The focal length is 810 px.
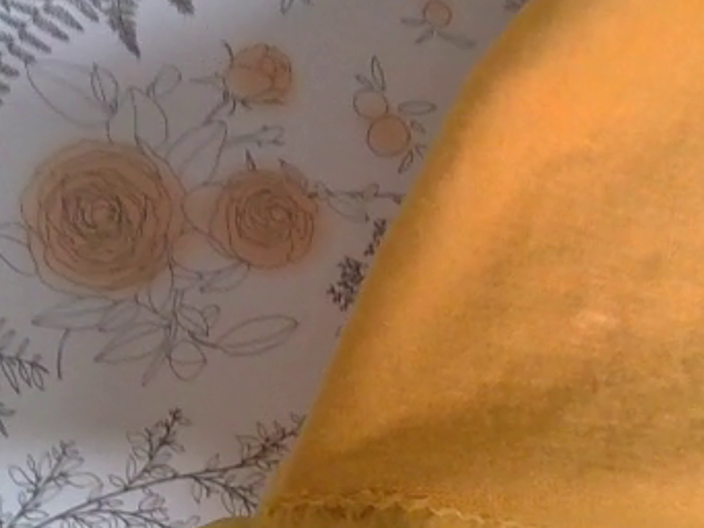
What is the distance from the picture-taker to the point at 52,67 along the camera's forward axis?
19.9 cm

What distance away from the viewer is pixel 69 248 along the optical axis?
0.190 metres

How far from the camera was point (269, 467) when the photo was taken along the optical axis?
19.4cm

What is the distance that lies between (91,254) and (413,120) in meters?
0.096

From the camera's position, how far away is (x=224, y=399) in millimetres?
194

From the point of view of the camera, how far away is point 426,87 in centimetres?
23.1

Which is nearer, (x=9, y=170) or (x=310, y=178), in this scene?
(x=9, y=170)

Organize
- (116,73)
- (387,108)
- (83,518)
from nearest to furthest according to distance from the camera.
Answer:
(83,518) < (116,73) < (387,108)

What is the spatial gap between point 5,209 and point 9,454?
5.9 cm

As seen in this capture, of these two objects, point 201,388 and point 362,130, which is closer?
point 201,388

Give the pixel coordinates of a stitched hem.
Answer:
(376,516)

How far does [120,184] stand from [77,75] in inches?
1.24

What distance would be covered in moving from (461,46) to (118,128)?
0.334 feet

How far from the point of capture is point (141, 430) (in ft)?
0.611

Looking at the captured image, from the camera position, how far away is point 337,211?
0.703ft

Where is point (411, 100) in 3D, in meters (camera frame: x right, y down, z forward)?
(0.016, -0.046, 0.229)

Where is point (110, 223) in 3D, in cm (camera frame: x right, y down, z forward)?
(-6.0, -1.0, 19.5)

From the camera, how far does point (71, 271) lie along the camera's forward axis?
0.189 m
